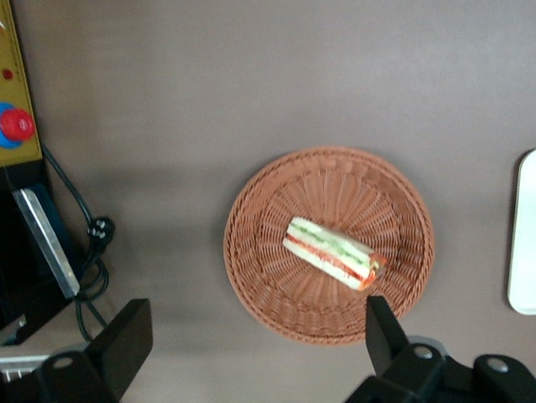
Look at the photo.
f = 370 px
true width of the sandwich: 53 mm
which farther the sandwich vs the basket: the basket
